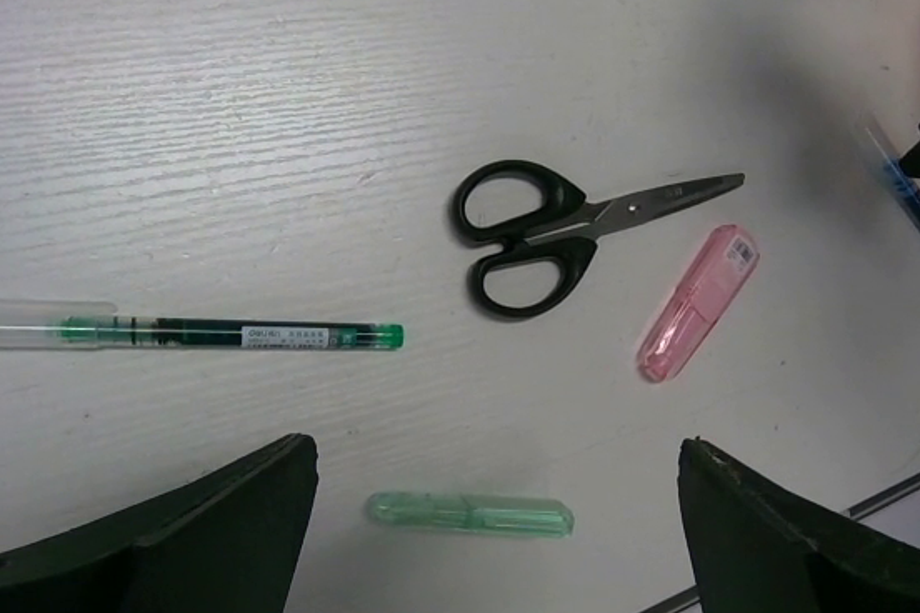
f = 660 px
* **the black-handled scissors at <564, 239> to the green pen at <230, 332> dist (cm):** 13.9
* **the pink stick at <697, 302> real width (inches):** 1.0
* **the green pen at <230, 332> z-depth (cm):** 22.9
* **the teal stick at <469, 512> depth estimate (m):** 0.265
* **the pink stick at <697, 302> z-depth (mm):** 309
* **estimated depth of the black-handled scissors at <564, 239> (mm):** 282
